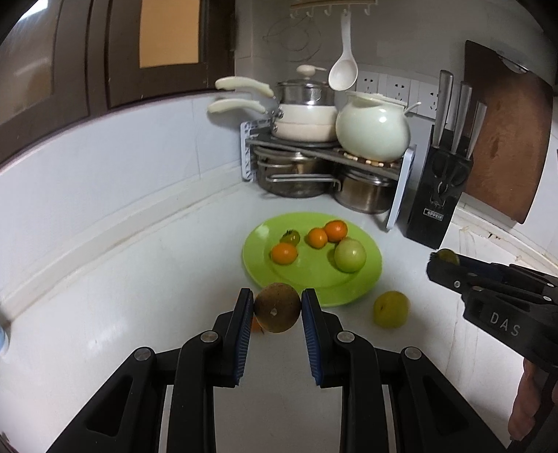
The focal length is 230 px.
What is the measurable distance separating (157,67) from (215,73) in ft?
0.555

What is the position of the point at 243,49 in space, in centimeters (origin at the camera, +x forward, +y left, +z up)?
(46.6, 9.5, 48.4)

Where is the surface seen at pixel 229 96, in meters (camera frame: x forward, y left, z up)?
(0.479, 0.121, 0.321)

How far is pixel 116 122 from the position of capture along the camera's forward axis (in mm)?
300

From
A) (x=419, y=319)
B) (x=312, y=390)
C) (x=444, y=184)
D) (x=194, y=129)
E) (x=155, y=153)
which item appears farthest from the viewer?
(x=194, y=129)

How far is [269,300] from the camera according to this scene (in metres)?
0.115

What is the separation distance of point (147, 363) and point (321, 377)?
0.197 feet

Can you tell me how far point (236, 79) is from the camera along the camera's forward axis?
391 mm

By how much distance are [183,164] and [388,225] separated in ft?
1.484

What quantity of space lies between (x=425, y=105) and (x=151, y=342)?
698 millimetres

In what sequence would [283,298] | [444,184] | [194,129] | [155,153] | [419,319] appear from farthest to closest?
[194,129] > [155,153] > [444,184] > [419,319] > [283,298]

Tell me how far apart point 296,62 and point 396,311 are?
0.594 metres

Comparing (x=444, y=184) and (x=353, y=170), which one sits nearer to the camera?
(x=444, y=184)

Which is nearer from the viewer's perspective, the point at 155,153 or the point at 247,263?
the point at 247,263

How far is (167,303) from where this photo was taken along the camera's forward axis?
27.2 centimetres

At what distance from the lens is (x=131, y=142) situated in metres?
0.341

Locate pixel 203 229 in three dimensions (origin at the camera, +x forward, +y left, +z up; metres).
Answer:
(0.421, 0.146, -0.004)

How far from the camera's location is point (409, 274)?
32.3 centimetres

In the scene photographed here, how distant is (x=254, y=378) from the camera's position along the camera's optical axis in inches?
7.73

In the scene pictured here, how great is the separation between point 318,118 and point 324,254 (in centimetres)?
29.1

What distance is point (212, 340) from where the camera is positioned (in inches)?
2.84

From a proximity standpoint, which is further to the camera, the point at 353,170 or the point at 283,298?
the point at 353,170

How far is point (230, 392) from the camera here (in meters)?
0.180
